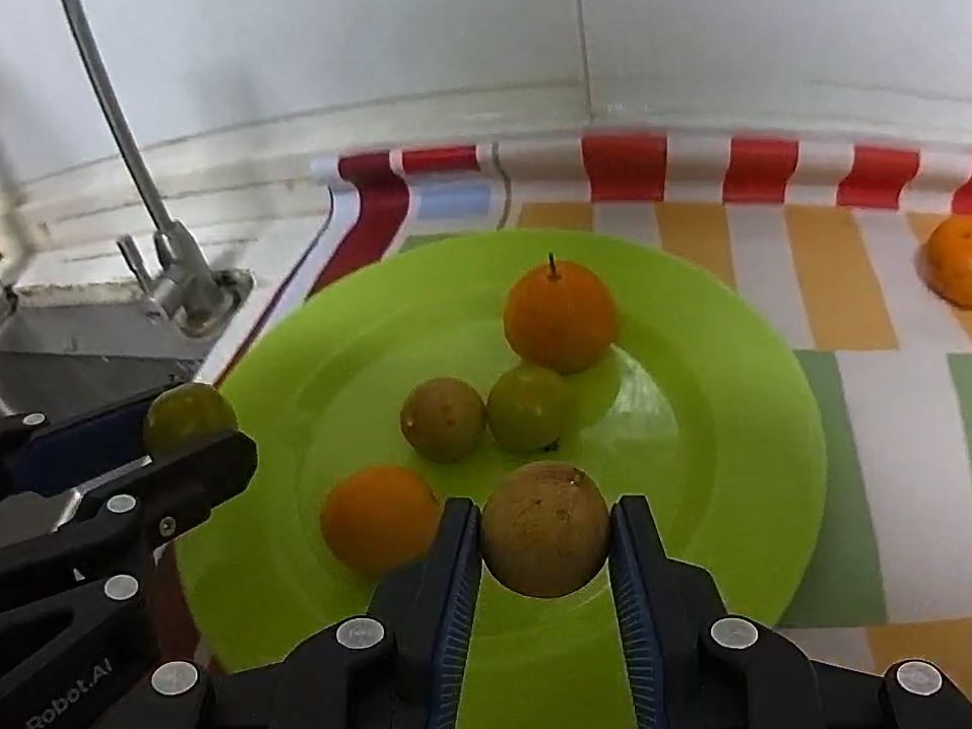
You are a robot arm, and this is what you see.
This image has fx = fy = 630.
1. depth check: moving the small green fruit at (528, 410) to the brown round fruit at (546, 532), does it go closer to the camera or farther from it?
Closer
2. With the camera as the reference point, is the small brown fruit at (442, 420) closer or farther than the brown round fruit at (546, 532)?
Farther
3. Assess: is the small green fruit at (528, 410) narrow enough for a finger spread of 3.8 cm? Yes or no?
Yes
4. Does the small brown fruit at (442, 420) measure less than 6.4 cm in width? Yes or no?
Yes
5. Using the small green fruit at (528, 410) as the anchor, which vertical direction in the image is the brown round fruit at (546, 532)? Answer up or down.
Down
